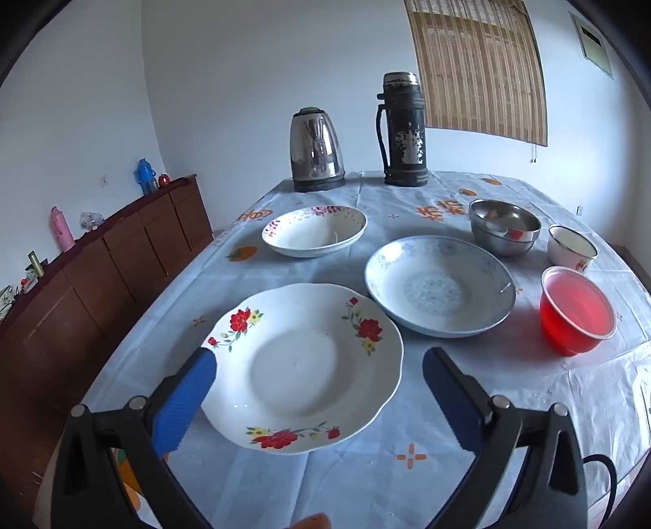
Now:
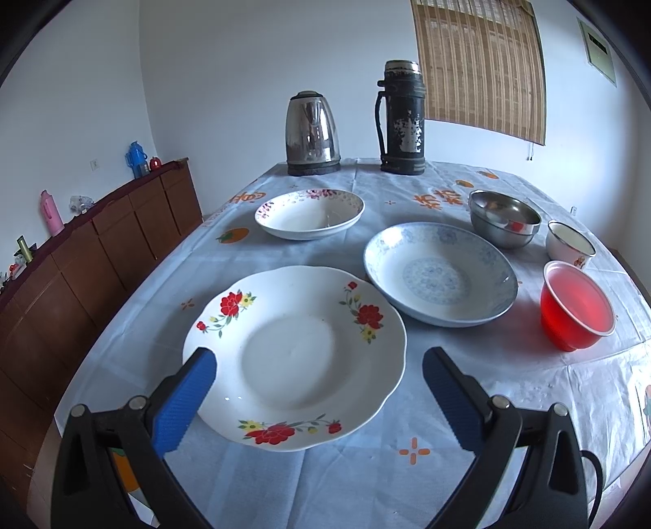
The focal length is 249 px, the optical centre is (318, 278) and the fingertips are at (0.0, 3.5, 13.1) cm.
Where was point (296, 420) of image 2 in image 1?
[300, 427]
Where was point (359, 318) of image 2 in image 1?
[360, 332]
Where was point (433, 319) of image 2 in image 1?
[431, 331]
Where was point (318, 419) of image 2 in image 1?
[320, 426]
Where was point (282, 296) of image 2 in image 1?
[287, 312]
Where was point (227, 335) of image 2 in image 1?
[237, 350]
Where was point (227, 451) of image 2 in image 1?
[236, 456]
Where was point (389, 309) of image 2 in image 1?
[387, 323]
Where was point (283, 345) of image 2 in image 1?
[289, 358]
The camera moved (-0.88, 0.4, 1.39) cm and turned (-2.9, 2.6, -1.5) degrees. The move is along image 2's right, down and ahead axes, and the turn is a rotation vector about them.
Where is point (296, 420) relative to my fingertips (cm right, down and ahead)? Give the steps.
Match in image 1: (300, 427)
Lens distortion: too large to triangulate
Depth ~ 14.7 cm
Right of the camera ~ -1.4 cm
Down from the camera ~ 9.5 cm
From the fingertips = (right, down, depth) - fingertips = (-1.4, 9.5, 14.7) - (0.0, 3.5, 13.1) = (-1.4, 6.0, 1.6) cm
If I closed now, would that point be between the fingertips? no
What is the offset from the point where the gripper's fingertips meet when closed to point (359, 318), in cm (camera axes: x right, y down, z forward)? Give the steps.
Match in image 1: (360, 332)
Lens distortion: small
With the camera's turn undone = (360, 332) rotated by (2.9, -2.6, 1.5) degrees = (347, 320)
Shift in x = 347 - 359 = -12 px
Pixels from centre = 347 - 318 = 29 px
Depth = (focal length * move right - pixels from centre * move ahead) / shift = (249 * (-0.88) - 29 * 1.39) / (-12) = (-219.12 - 40.31) / (-12) = -259.43 / (-12) = 21.6 cm
Right of the camera ~ 3.7 cm
Down from the camera ~ 3.6 cm
From the fingertips = (right, down, depth) - fingertips = (3.7, 3.6, 21.6) - (0.0, 3.5, 13.1) = (3.7, 0.1, 8.5) cm
If I closed now, would that point be between the fingertips? no
